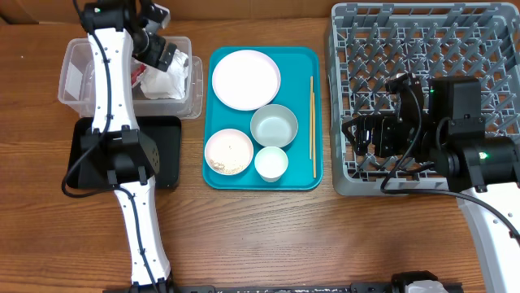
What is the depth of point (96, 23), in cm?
62.0
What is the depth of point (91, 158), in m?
0.598
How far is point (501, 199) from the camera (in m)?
0.424
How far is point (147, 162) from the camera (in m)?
0.625
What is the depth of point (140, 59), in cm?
80.8
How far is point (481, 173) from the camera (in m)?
0.433
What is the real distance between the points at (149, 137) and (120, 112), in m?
0.069
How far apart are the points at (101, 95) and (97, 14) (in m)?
0.144
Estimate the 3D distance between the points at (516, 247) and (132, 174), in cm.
56.3
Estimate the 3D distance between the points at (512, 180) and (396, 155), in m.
0.196
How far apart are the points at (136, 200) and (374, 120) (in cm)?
42.6
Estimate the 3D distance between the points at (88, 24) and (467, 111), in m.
0.595
